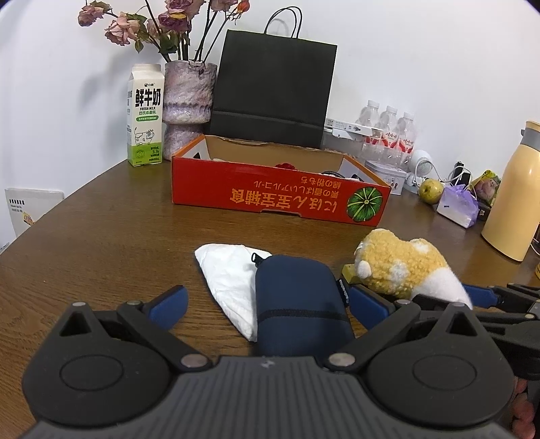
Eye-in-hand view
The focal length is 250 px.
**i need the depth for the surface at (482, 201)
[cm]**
64.7cm.

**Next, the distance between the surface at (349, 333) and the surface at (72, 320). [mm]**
158mm.

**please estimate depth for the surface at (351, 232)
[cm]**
35.7cm.

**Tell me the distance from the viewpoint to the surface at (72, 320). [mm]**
68mm.

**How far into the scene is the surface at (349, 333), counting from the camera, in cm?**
15.2cm.

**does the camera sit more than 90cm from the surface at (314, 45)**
No.

